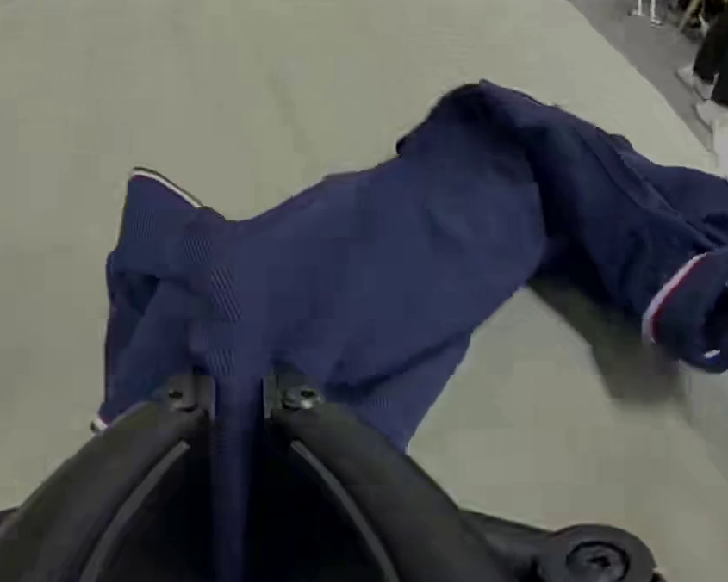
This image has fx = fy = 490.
The surface at [462, 308] — depth? Answer: The camera is 0.247m from the surface at [462, 308].
Looking at this photo, what's the depth of the surface at [602, 176]? Answer: Roughly 0.285m from the viewpoint.
Distance from the surface at [462, 308] to the surface at [186, 77]? Answer: About 0.270m.
